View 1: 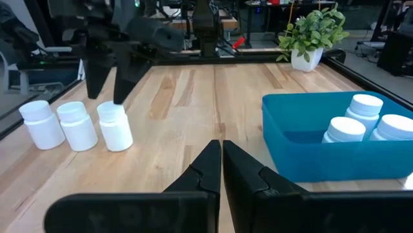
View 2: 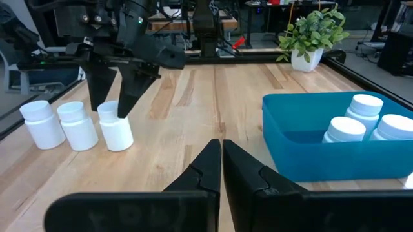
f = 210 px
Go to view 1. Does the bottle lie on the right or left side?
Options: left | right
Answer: left
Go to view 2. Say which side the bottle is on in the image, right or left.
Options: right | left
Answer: left
